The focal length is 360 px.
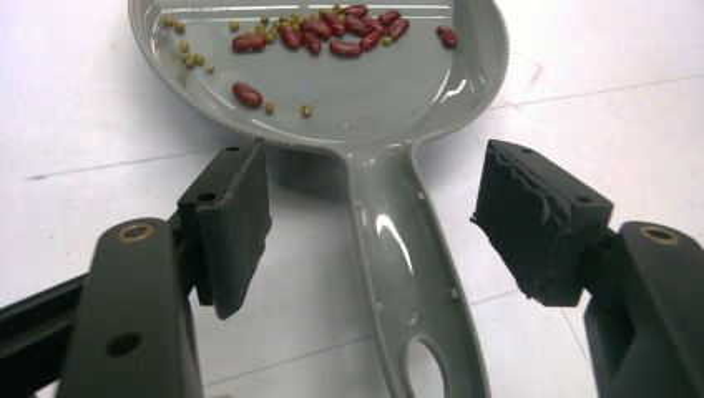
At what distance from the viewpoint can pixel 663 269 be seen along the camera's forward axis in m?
0.061

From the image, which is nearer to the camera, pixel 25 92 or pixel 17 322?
pixel 17 322

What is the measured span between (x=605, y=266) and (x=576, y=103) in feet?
0.555

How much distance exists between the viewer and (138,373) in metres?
0.045

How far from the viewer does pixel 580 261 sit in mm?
78

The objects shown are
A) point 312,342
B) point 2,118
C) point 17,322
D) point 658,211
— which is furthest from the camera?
point 658,211

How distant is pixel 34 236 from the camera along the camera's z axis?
5.22 inches

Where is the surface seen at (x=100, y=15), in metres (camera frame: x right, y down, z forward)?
(-0.129, -0.094, 0.183)

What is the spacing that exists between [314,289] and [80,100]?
136 millimetres

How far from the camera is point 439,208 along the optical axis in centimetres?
16.3

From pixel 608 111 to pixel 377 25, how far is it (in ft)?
0.465

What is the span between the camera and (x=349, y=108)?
181mm

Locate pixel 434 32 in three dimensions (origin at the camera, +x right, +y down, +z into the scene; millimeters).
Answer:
(49, -100, 215)

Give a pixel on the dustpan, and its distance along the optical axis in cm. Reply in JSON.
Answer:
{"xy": [332, 73], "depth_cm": 19.0}

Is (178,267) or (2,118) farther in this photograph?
(2,118)

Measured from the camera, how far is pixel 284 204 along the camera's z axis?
0.153m

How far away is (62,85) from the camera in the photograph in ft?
0.534

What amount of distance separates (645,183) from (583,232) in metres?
0.153
